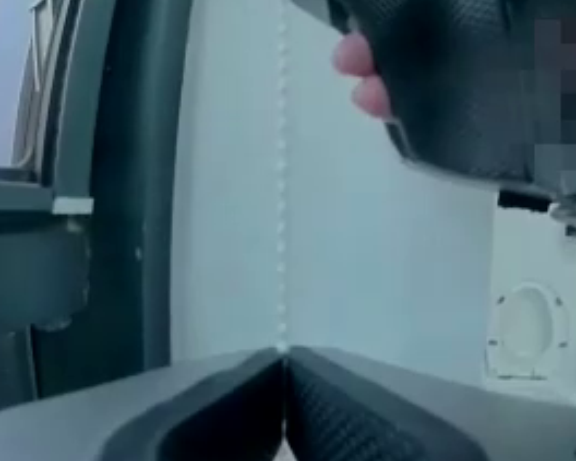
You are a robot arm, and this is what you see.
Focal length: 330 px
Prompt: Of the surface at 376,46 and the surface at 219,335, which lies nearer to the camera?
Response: the surface at 376,46

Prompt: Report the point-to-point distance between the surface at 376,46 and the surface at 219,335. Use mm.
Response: 221 millimeters

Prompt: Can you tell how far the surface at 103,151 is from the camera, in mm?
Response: 218 millimeters

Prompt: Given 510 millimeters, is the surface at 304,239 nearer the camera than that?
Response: yes

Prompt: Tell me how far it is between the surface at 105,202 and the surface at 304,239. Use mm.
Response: 146 millimeters

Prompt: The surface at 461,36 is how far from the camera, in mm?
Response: 101 millimeters

